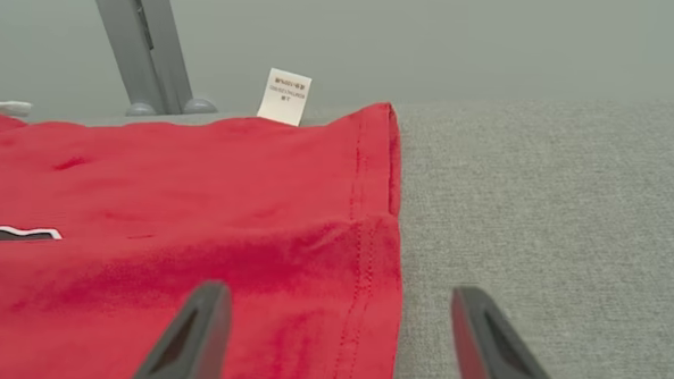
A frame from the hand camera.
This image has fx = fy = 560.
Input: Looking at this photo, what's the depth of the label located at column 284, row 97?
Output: approx. 34 centimeters
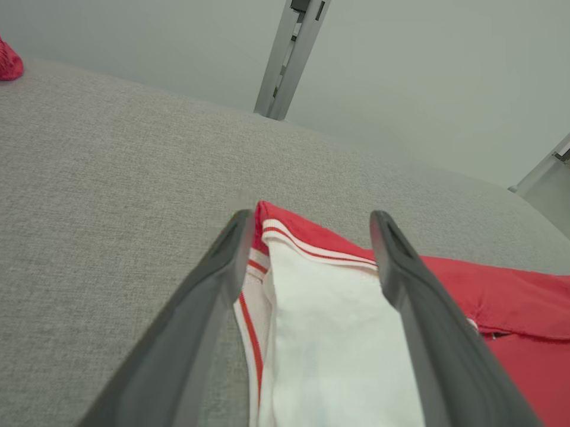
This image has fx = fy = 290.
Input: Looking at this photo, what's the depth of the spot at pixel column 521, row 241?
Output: approx. 38 centimeters
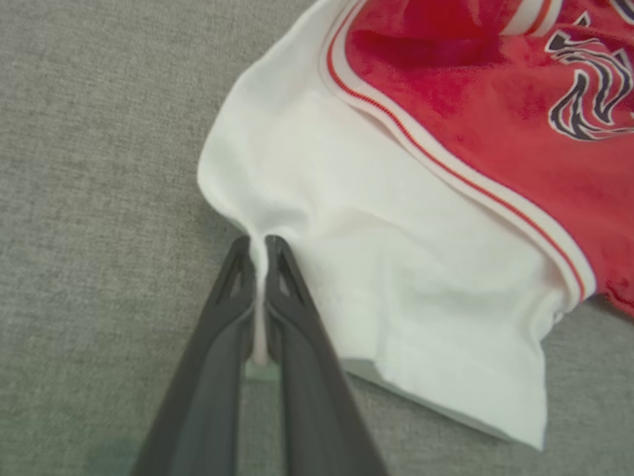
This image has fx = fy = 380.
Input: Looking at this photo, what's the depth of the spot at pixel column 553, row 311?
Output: approx. 14 centimeters
